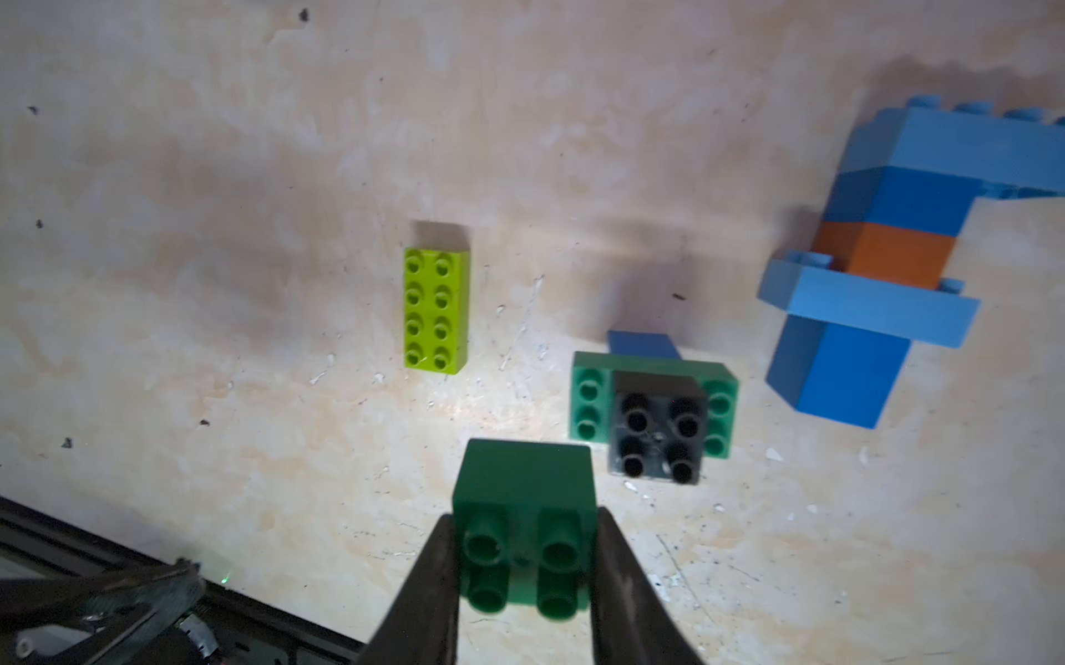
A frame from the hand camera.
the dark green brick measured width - 3.0 cm.
